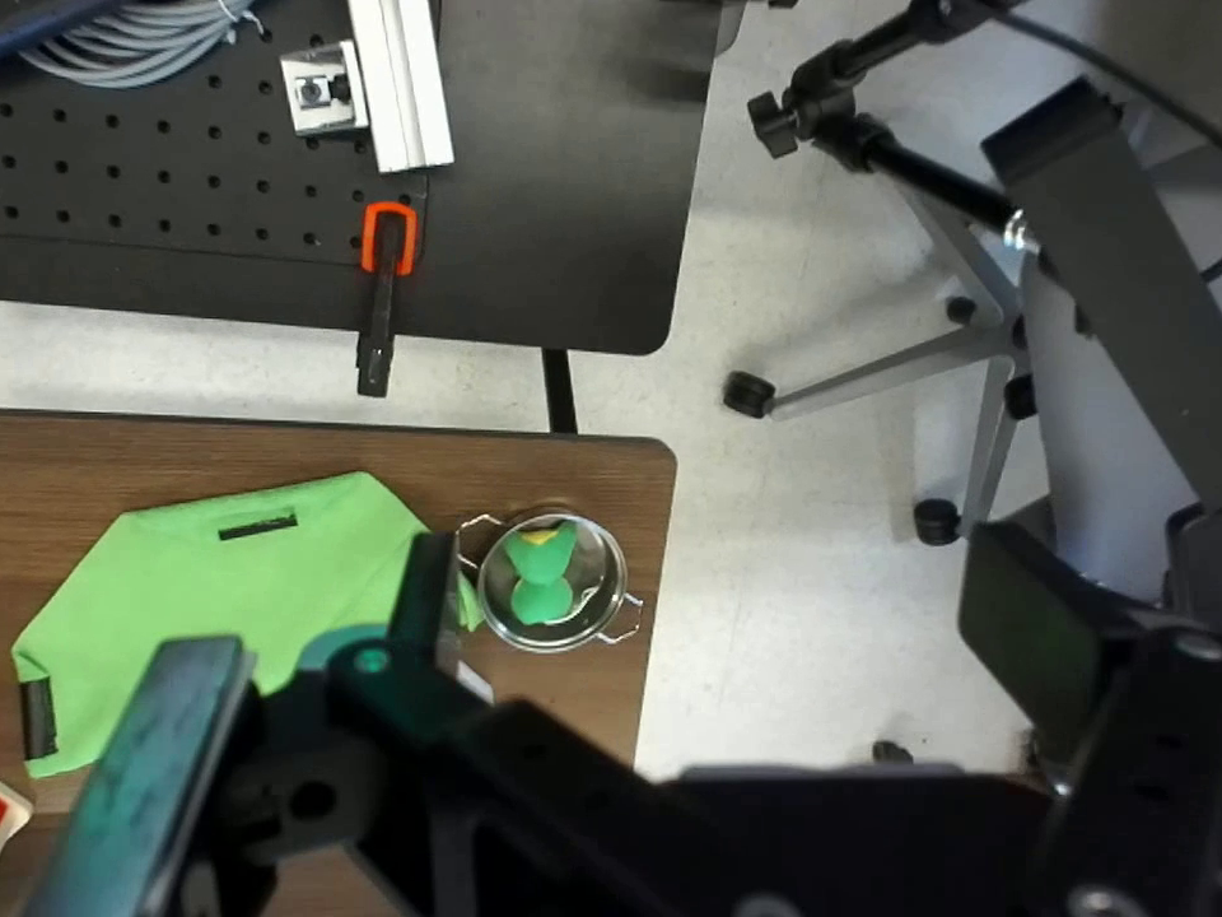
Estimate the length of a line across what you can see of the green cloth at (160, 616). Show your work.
True size ≈ 27.1 cm
Edge pixels: (16, 674), (414, 516)
Size in pixels = sqrt((414 - 16)^2 + (674 - 516)^2) = 428 px
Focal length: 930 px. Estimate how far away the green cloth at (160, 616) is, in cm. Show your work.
Depth = focal length * true size / size in pixels = 930 * 27.1 / 428 = 58.9 cm
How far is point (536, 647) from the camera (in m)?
0.63
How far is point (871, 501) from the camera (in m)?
1.37
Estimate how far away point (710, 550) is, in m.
1.35
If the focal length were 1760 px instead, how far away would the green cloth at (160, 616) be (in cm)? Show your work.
Depth = focal length * true size / size in pixels = 1760 * 27.1 / 428 = 111.4 cm
